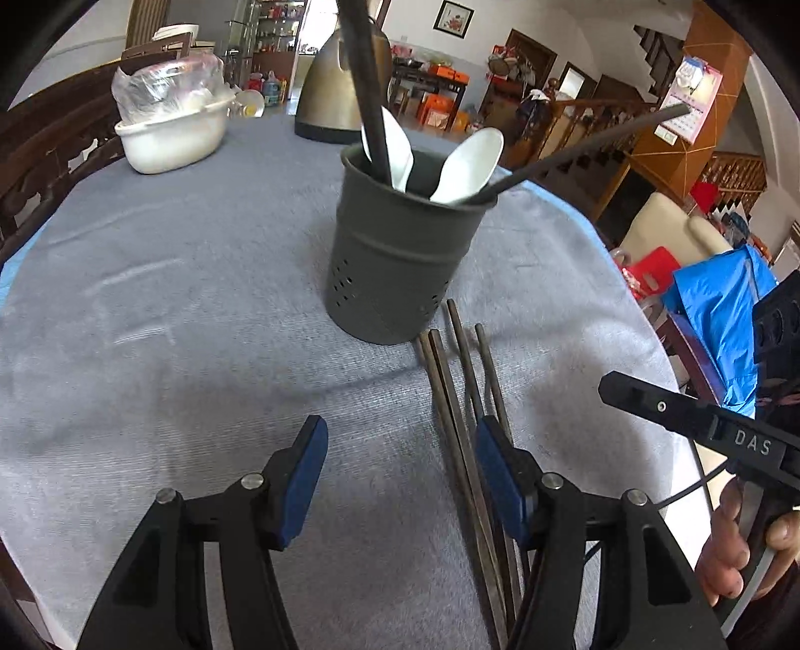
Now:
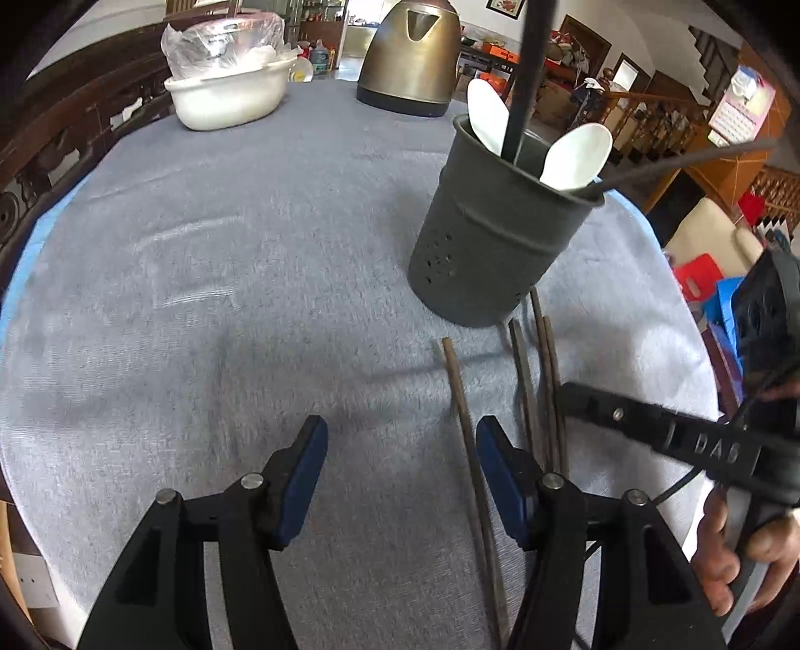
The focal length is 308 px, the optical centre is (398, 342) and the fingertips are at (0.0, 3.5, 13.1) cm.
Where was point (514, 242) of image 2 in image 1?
[407, 259]
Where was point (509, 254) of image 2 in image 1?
[405, 271]
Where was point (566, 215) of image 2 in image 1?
[458, 224]
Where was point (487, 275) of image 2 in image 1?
[386, 292]
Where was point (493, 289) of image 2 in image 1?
[396, 306]
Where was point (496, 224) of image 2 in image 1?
[388, 245]
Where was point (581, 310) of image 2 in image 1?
[509, 315]
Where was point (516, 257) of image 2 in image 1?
[412, 272]
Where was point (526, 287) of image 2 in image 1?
[430, 299]
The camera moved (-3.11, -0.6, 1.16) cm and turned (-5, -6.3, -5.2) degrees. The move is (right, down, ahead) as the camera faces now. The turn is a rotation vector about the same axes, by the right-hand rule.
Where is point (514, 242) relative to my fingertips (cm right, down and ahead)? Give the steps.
Same point in image 1: (407, 259)
Lens distortion: too large to triangulate
Depth by eye ≈ 13.2 cm
Right of the camera ≈ 5.4 cm
Down from the camera ≈ -4.7 cm
Offset = (right, down, depth) − fingertips = (5.4, -4.7, 13.2) − (0.0, 3.5, 13.1) = (5.4, -8.2, 0.1) cm
Is that point where the fingertips would close? no
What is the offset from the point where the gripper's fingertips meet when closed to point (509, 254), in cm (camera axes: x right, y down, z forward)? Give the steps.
Same point in image 1: (405, 271)
Lens distortion: too large to triangulate
Depth by eye ≈ 13.9 cm
Right of the camera ≈ 5.4 cm
Down from the camera ≈ -4.3 cm
Offset = (right, down, depth) − fingertips = (5.4, -4.3, 13.9) − (0.0, 3.5, 13.1) = (5.4, -7.8, 0.8) cm
Is that point where the fingertips would close? no
